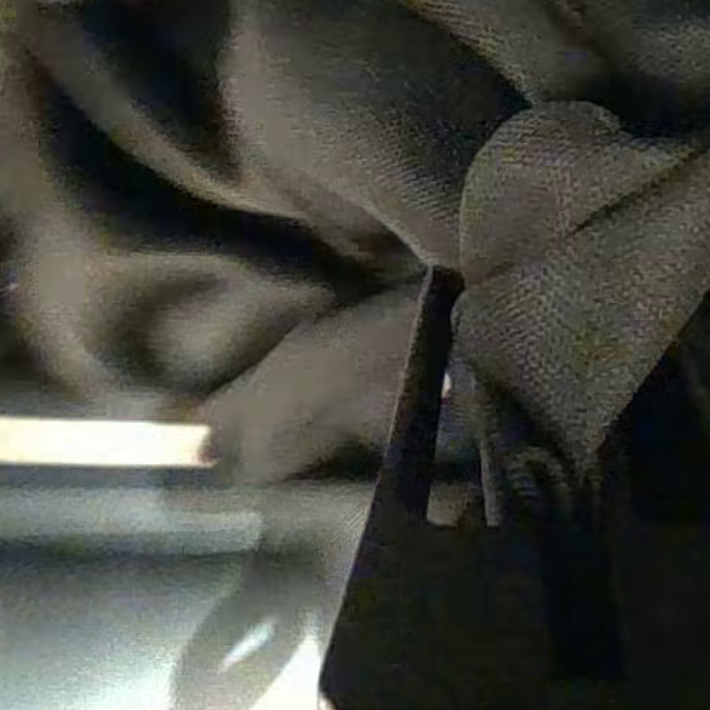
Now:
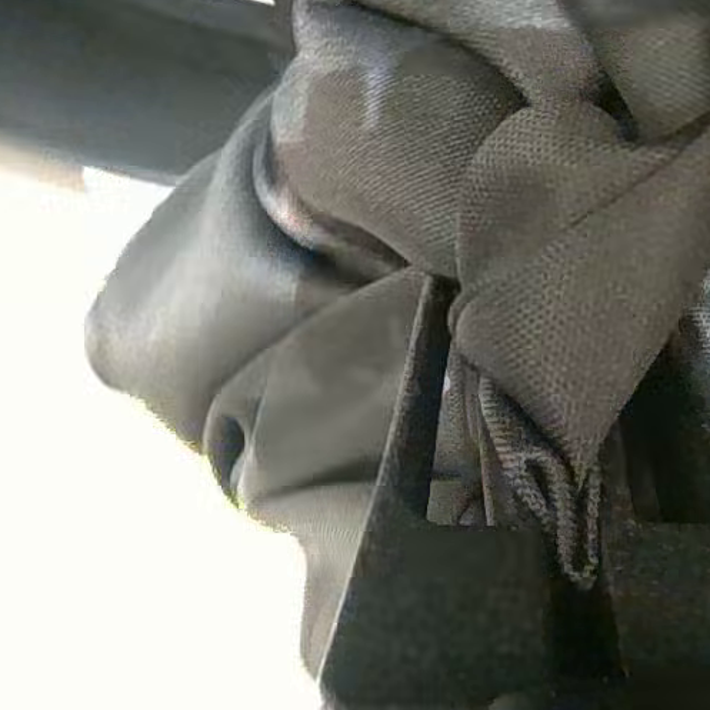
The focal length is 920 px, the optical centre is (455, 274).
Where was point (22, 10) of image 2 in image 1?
out of view
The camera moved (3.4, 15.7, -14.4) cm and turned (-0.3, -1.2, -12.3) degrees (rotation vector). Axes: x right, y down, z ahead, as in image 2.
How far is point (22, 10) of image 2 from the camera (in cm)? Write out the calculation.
Match in image 1: out of view, so can't triangulate
Estimated depth ≈ 36.2 cm
